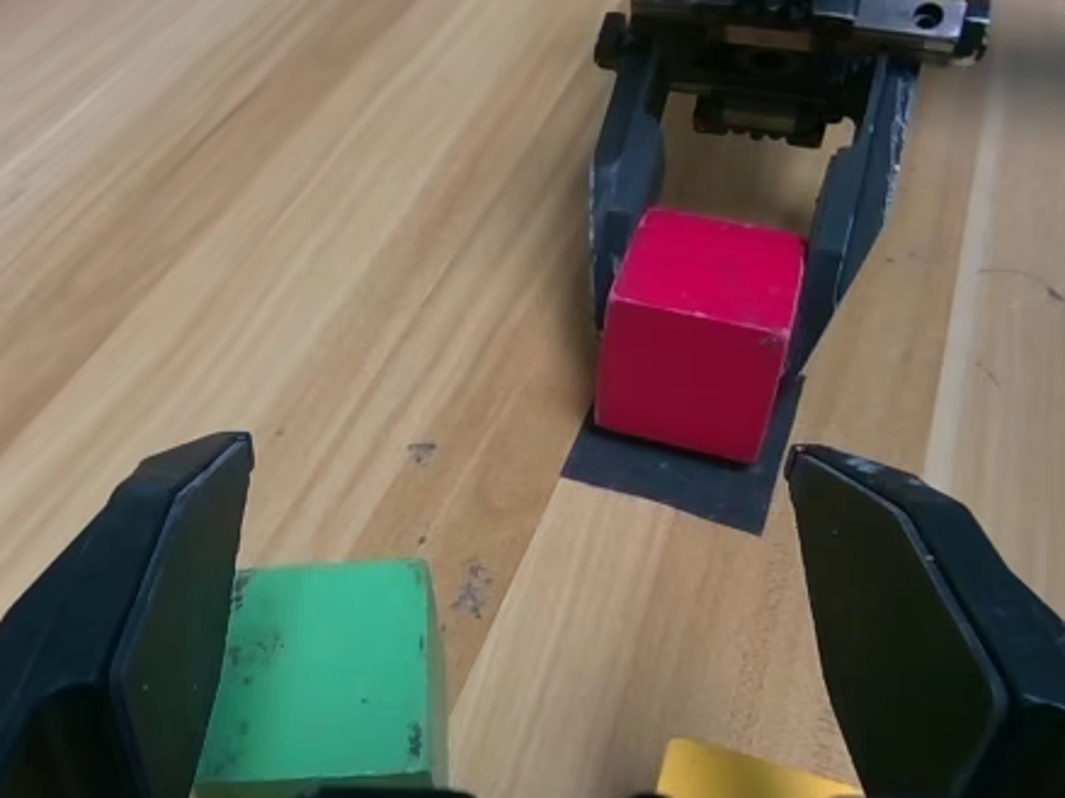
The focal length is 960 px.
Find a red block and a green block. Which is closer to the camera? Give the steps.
Red block: pixel (704, 297), depth ≈ 20.5 cm
Green block: pixel (331, 673), depth ≈ 16.0 cm
Depths: 16.0 < 20.5
Closer to the camera: green block
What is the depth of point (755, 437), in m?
0.218
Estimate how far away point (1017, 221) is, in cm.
27.9
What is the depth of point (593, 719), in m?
0.192
